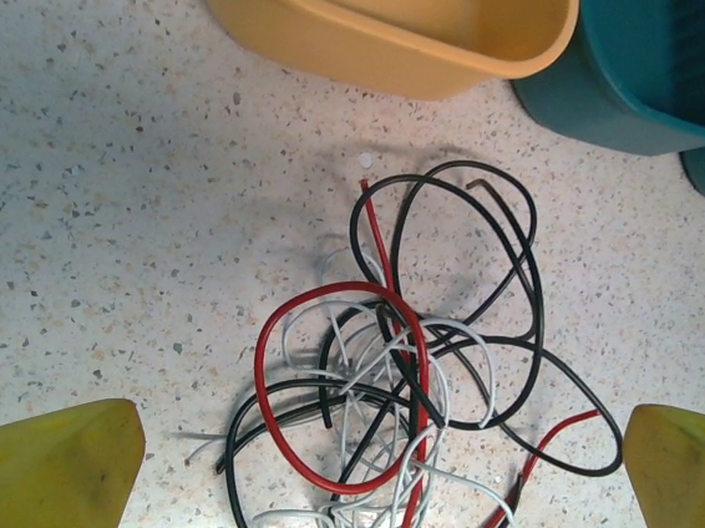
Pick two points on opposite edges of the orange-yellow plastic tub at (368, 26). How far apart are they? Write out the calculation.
Physical span ≈ 14.8 cm
Edges: (223, 26), (574, 26)
Span in the image = 574 - 223 = 351 px
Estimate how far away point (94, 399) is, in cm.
17.1
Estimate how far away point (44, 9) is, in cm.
17.6
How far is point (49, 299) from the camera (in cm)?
16.8
